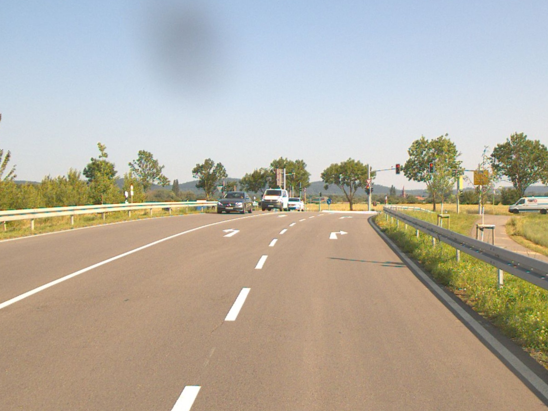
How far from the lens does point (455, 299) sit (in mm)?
10958

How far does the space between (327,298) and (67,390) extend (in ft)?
18.0

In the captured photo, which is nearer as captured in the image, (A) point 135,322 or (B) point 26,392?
(B) point 26,392

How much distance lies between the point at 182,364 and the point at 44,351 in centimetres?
144

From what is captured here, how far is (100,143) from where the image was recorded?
4830 cm

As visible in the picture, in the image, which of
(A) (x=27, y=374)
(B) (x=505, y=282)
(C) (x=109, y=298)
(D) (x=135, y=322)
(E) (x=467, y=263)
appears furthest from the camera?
(E) (x=467, y=263)

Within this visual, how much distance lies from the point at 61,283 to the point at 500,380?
8.12 meters

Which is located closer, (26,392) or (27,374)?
(26,392)

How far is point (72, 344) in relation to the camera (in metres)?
7.44

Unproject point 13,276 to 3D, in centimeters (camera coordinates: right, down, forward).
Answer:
(-447, 116, 1314)

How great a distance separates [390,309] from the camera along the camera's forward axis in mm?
9937

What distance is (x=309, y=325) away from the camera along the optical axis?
28.4 ft

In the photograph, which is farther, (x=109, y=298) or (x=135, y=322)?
(x=109, y=298)

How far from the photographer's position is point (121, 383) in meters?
6.03

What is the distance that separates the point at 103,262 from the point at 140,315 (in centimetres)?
690

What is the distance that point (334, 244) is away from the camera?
21776 millimetres

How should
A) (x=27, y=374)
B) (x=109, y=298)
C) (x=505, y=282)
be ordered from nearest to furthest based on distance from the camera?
1. (x=27, y=374)
2. (x=109, y=298)
3. (x=505, y=282)

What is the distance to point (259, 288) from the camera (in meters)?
11.9

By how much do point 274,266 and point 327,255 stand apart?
2971mm

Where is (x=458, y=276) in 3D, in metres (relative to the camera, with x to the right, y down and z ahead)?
(3.14, 1.16, 12.53)

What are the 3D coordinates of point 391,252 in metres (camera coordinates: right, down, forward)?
(2.99, 1.16, 18.93)

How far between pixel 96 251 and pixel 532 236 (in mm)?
43317

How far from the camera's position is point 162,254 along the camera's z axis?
58.0 feet
